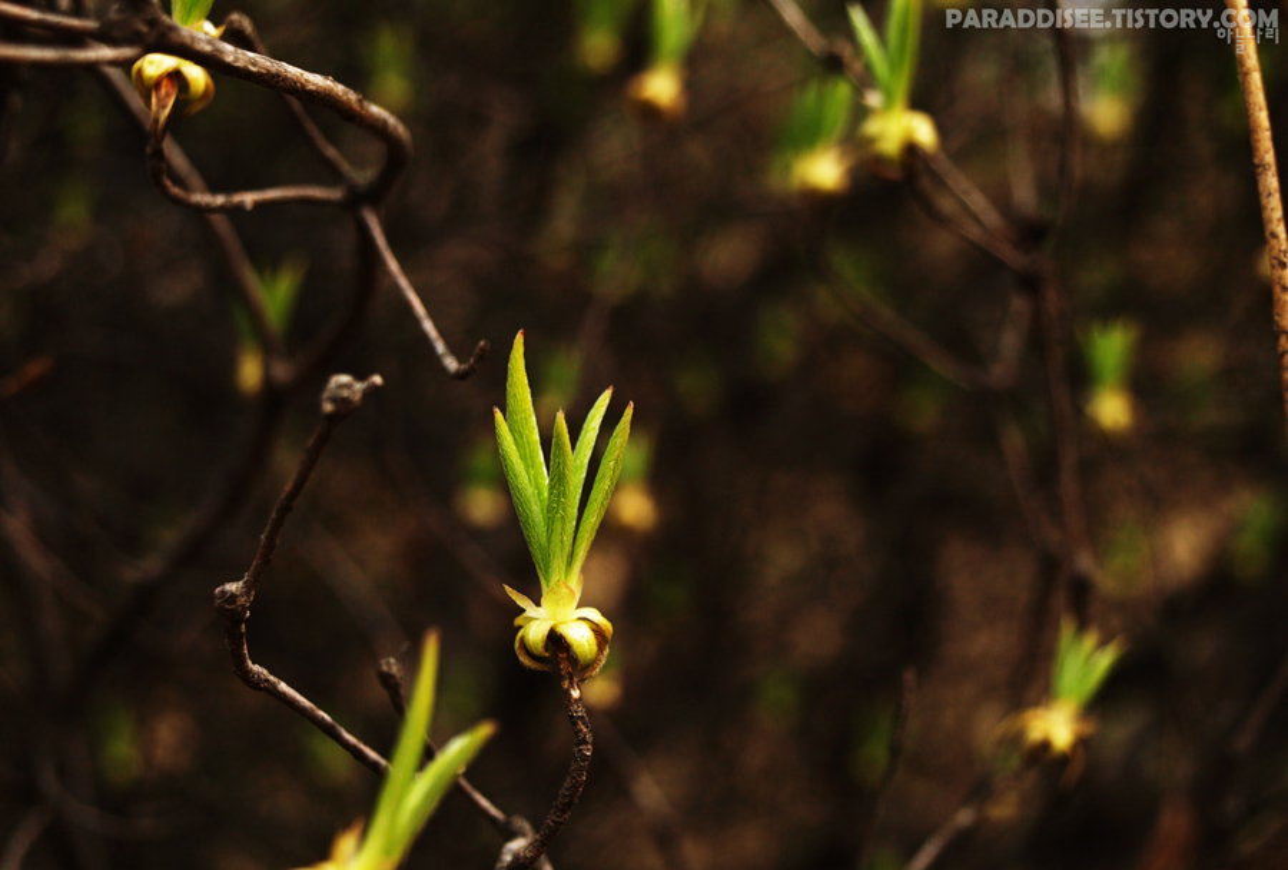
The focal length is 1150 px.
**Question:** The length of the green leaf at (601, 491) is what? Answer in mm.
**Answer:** 23 millimeters.

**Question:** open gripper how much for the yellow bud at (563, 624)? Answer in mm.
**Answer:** 15 millimeters.

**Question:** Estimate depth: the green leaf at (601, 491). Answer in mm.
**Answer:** 146 millimeters.

